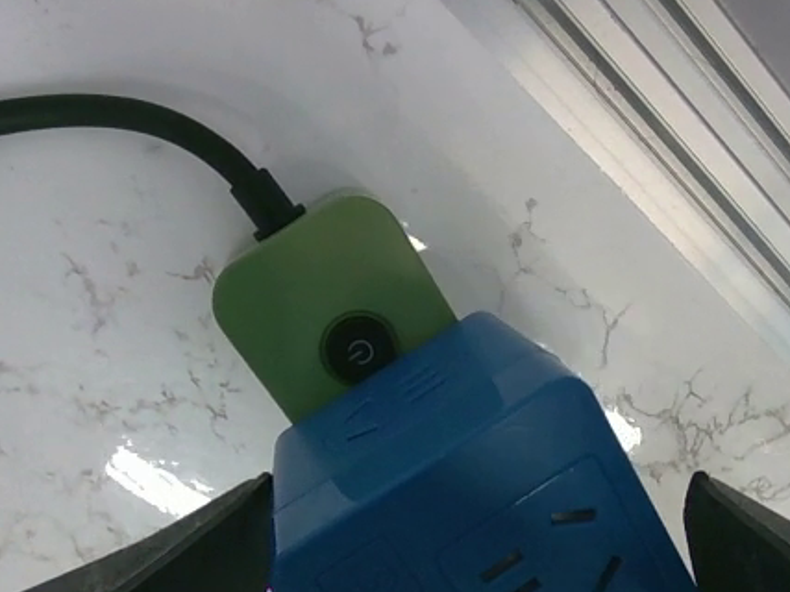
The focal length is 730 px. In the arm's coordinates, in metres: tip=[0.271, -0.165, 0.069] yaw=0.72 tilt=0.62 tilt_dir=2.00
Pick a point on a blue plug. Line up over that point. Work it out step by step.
Blue plug: at (478, 561)
Where the gripper would land: (479, 496)
Error right in the image ≈ -0.006 m
Error up in the image ≈ 0.001 m
Image right, in the arm's axes = (cos(yaw), sin(yaw)) = (cos(0.72), sin(0.72)) = (0.752, 0.659)
Image up, in the arm's axes = (-sin(yaw), cos(yaw)) = (-0.659, 0.752)
Move = error right · image right + error up · image up = -0.006 · (0.752, 0.659) + 0.001 · (-0.659, 0.752) = (-0.005, -0.003) m
Goal = tip + move = (0.271, -0.165) + (-0.005, -0.003) = (0.266, -0.168) m
Distance to move = √((-0.005)² + (-0.003)²) = 0.006 m
Lined up before moving (within 0.02 m)? 0.006 < 0.02, so yes
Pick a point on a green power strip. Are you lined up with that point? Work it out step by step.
Green power strip: at (333, 296)
Where the gripper would land: (479, 496)
Error right in the image ≈ -0.027 m
Error up in the image ≈ 0.038 m
Image right, in the arm's axes = (cos(yaw), sin(yaw)) = (cos(0.72), sin(0.72)) = (0.752, 0.659)
Image up, in the arm's axes = (-sin(yaw), cos(yaw)) = (-0.659, 0.752)
Move = error right · image right + error up · image up = -0.027 · (0.752, 0.659) + 0.038 · (-0.659, 0.752) = (-0.045, 0.011) m
Goal = tip + move = (0.271, -0.165) + (-0.045, 0.011) = (0.226, -0.154) m
Distance to move = √((-0.045)² + 0.011²) = 0.046 m
Lined up (within 0.02 m)? 0.046 ≥ 0.02, so no
